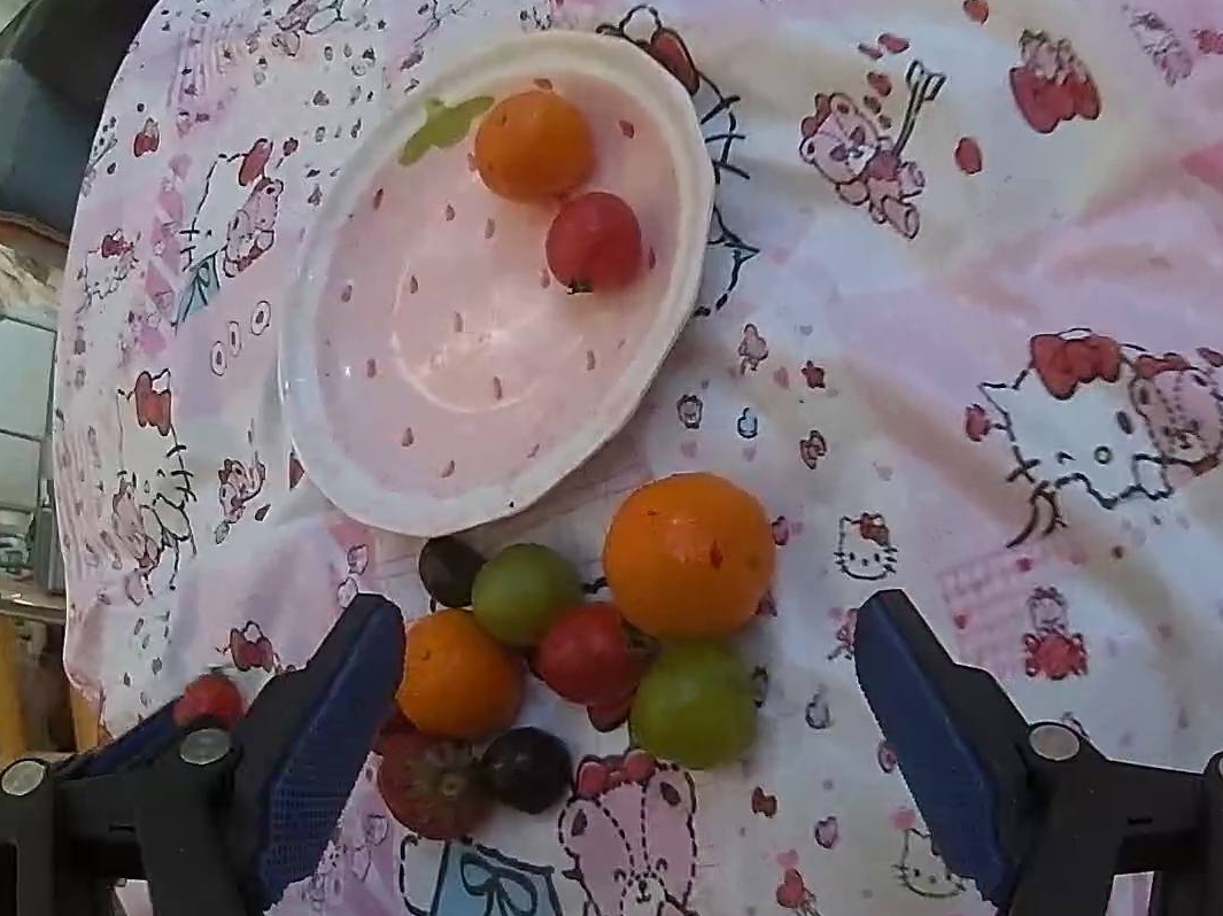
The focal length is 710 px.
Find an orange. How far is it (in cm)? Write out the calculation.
Position in the image: (687, 561)
Opposite edges: (603, 556), (774, 556)
Span in the image = 774 − 603 = 171 px
Real span ≈ 4.2 cm
Depth = focal length × real span / span in the image = 710 × 4.2 / 171 = 17.4 cm
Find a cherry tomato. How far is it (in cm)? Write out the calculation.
Position in the image: (597, 250)
Opposite edges: (588, 191), (598, 290)
Span in the image = √((598 − 588)² + (290 − 191)²) = 100 px
Real span ≈ 3.3 cm
Depth = focal length × real span / span in the image = 710 × 3.3 / 100 = 23.4 cm
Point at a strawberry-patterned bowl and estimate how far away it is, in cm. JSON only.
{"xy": [443, 380], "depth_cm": 26.8}
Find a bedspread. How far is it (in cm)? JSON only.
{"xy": [1114, 28], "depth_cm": 14.2}
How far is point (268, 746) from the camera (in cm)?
7.1
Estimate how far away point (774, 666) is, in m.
0.17
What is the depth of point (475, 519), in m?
0.21
